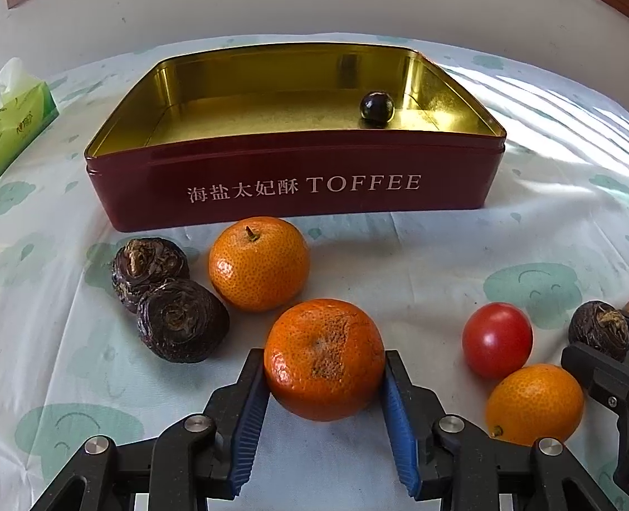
1. How far away does point (307, 345) sit from the point where this was shot? (in inches) Roughly is fine.
Roughly 4 inches.
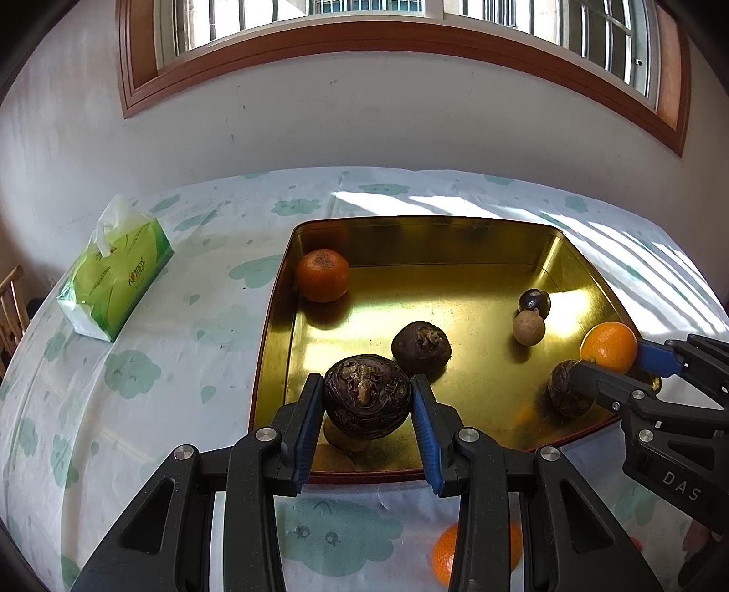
2. How far away does point (373, 198) sit from the point where this was shot? (in inches) Roughly is fine.
Roughly 13 inches.
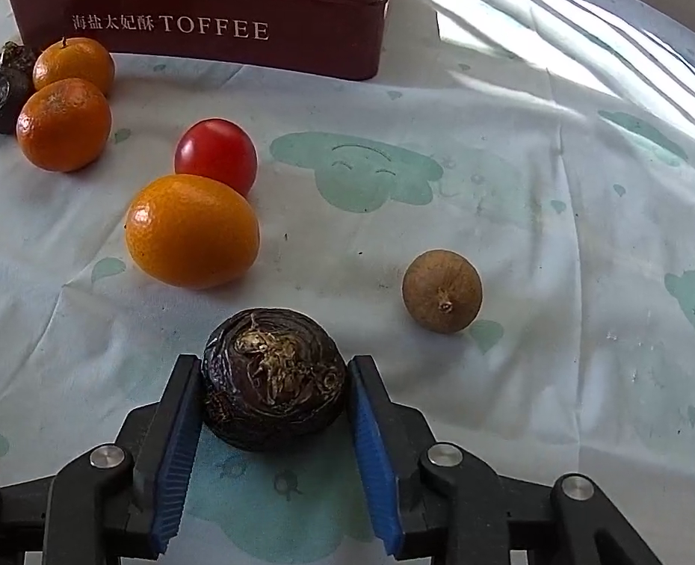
3. How far away does point (566, 151) sit from the point where this was shot? (in inches) Roughly is fine.
Roughly 8 inches.
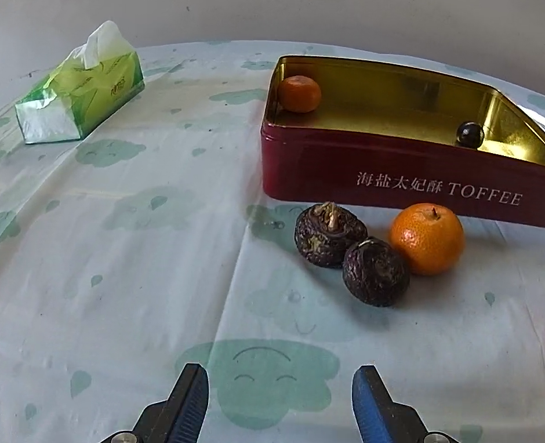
4. How far away does point (191, 15) sit from the point where this was shot? (in inches) Roughly is fine.
Roughly 26 inches.
